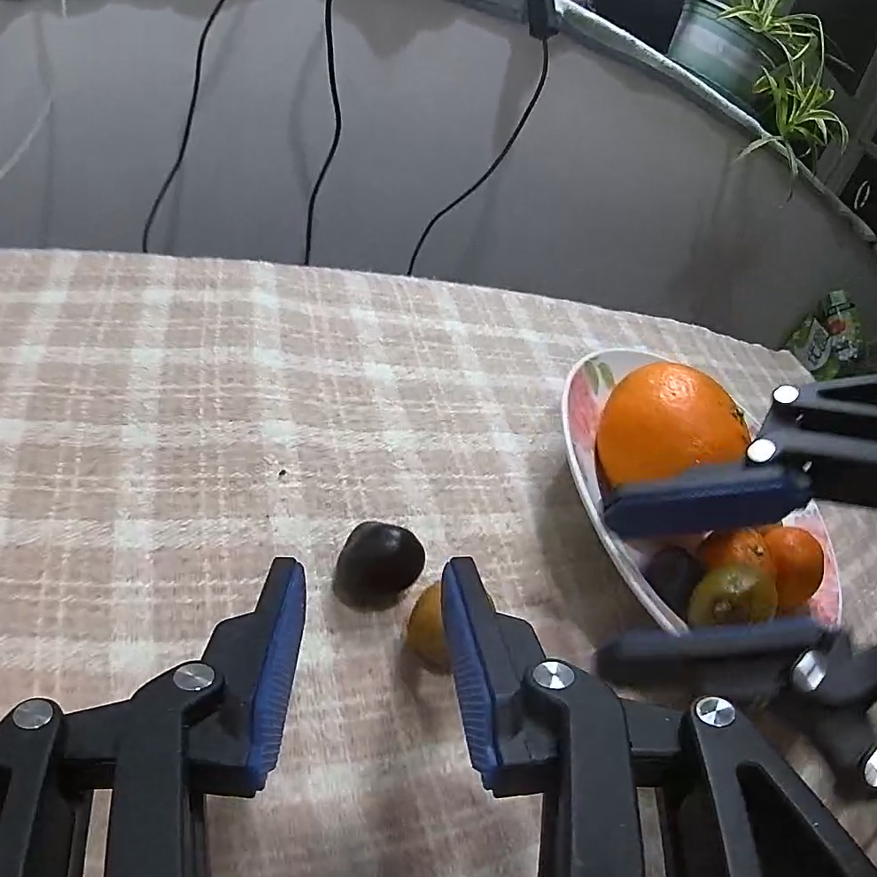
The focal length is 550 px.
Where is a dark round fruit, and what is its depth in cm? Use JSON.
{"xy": [379, 565], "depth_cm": 15.0}
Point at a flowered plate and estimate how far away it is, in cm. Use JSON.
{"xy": [583, 412], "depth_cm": 21.1}
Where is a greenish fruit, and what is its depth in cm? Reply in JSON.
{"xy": [729, 594], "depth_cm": 14.7}
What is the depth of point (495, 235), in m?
0.495
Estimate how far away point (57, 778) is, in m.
0.056
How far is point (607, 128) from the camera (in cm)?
41.5
